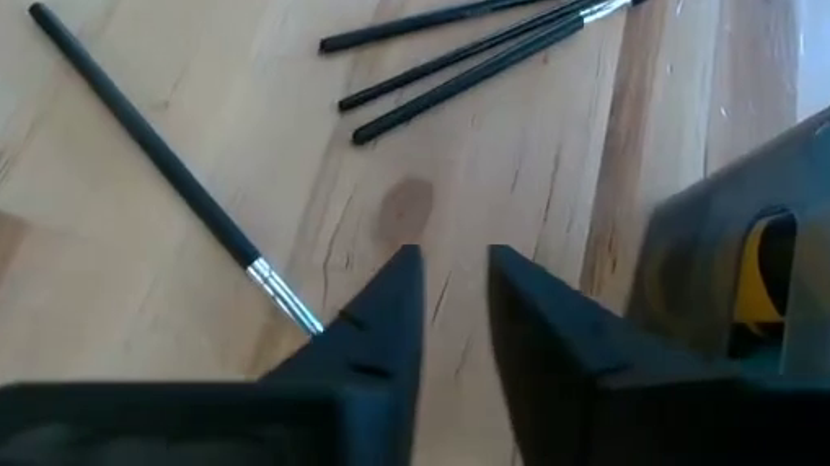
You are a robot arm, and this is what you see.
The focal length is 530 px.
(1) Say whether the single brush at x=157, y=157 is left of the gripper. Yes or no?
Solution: yes
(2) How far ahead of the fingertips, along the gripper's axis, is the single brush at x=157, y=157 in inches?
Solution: 2.0
